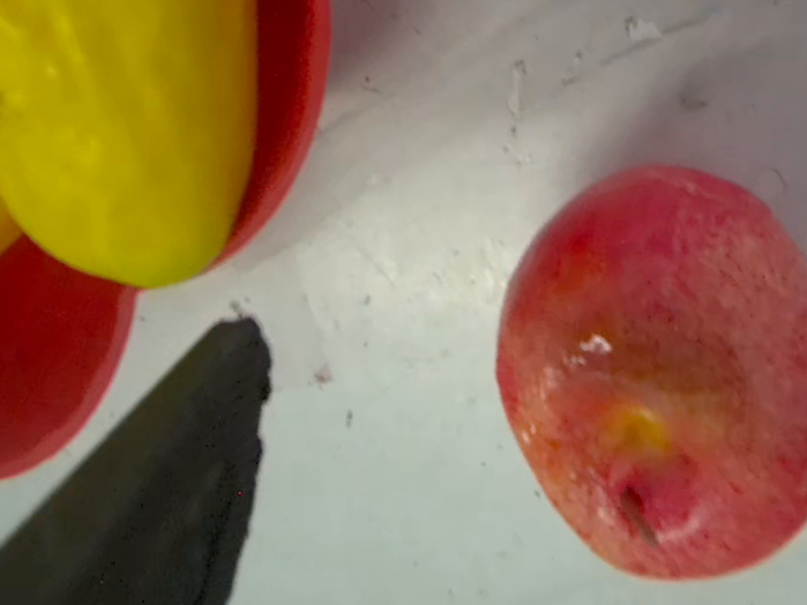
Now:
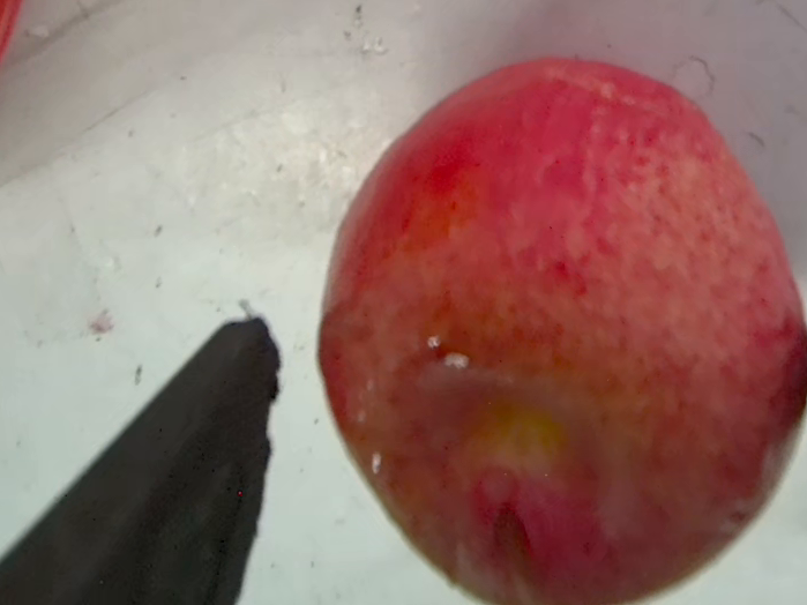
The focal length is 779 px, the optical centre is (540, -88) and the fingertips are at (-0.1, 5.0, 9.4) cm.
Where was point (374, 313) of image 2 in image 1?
[535, 336]
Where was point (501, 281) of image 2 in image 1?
[618, 312]
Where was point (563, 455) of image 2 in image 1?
[664, 440]
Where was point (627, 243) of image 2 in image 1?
[702, 288]
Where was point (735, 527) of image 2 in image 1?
[792, 508]
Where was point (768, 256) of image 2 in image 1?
out of view
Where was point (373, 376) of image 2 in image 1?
[535, 382]
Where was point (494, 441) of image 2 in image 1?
[617, 431]
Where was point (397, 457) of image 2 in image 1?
[552, 442]
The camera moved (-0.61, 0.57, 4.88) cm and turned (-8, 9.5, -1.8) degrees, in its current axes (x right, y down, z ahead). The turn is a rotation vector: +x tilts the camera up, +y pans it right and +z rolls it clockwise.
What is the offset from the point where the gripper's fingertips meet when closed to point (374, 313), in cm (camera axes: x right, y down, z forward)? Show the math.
Same point in image 1: (535, 336)
Lens distortion: small, but non-square pixels can throw off triangulation
Depth by eye ≈ 8.7 cm
Right of the camera ≈ -1.8 cm
Down from the camera ≈ 4.2 cm
From the fingertips = (right, down, depth) − fingertips = (-1.8, 4.2, 8.7) − (-0.1, 5.0, 9.4) = (-1.7, -0.8, -0.7) cm
Between the fingers? maybe
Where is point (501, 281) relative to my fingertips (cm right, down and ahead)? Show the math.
Same point in image 1: (618, 312)
Lens distortion: small, but non-square pixels can throw off triangulation
Depth by eye ≈ 8.2 cm
Right of the camera ≈ -0.4 cm
Down from the camera ≈ 3.6 cm
From the fingertips = (right, down, depth) − fingertips = (-0.4, 3.6, 8.2) − (-0.1, 5.0, 9.4) = (-0.3, -1.4, -1.2) cm
Between the fingers? no
